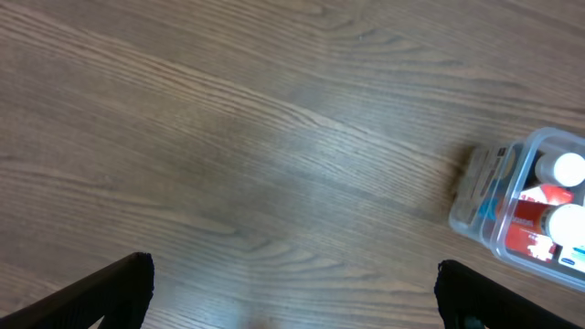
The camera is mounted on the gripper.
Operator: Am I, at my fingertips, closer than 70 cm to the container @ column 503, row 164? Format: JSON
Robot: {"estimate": true}
